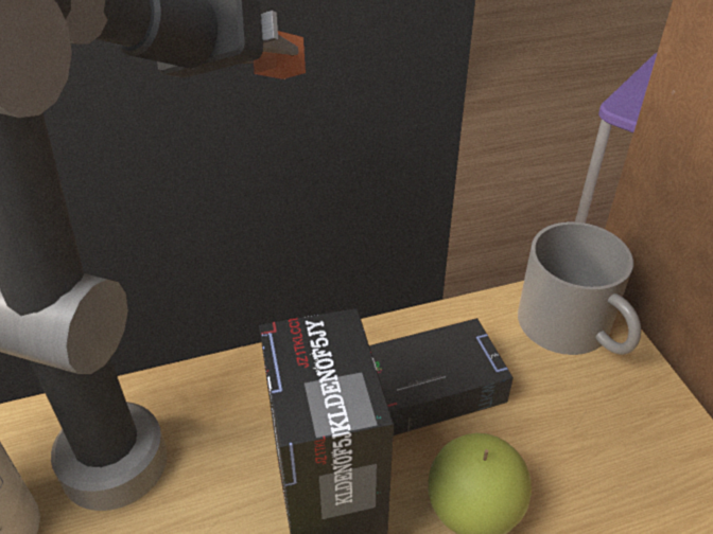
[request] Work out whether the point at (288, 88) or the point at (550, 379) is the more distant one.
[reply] point at (288, 88)
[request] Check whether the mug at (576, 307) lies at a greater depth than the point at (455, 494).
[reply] Yes
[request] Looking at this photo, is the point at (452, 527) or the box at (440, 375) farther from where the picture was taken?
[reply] box at (440, 375)
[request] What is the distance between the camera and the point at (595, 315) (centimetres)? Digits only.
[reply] 60.9
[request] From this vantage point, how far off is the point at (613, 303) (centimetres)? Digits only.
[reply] 59.4
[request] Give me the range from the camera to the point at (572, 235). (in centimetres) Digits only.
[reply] 65.6
